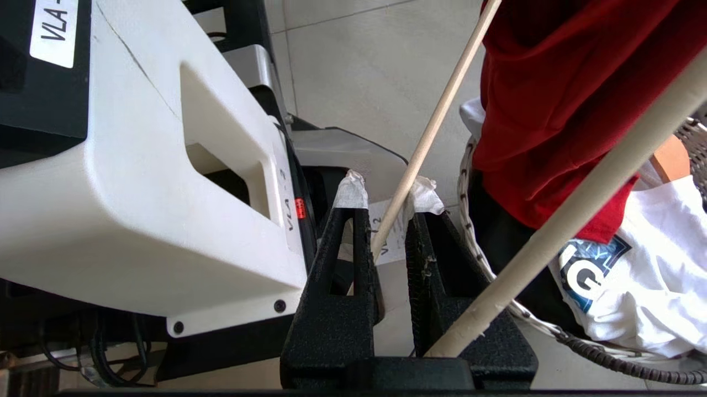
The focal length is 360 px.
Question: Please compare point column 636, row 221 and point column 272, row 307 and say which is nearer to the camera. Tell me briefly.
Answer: Point column 272, row 307 is closer to the camera.

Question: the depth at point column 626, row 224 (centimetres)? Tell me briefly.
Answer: The depth is 44.1 cm.

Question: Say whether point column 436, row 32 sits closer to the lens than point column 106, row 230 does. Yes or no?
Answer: no

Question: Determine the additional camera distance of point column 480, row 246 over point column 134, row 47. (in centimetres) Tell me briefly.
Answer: 36.3 cm.

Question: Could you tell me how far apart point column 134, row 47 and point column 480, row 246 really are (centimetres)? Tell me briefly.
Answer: I'd say 46.6 cm.

